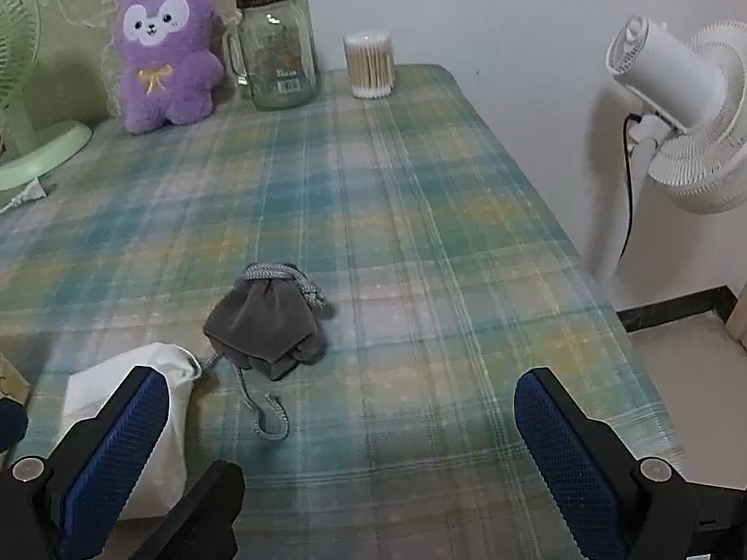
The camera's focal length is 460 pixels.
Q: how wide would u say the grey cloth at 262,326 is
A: Roughly 2.2 inches.
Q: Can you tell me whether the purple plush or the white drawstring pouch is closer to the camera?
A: Looks like the white drawstring pouch.
